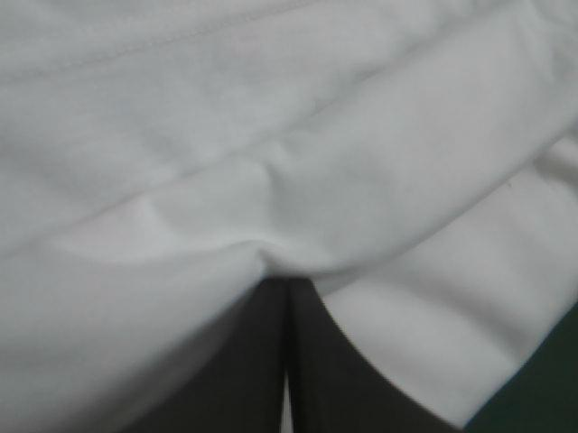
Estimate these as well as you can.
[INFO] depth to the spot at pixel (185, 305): 106 mm.
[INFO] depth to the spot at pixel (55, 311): 95 mm.
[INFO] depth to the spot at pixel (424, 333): 148 mm.
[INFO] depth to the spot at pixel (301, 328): 90 mm.
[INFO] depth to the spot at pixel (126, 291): 102 mm.
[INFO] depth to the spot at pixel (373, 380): 73 mm.
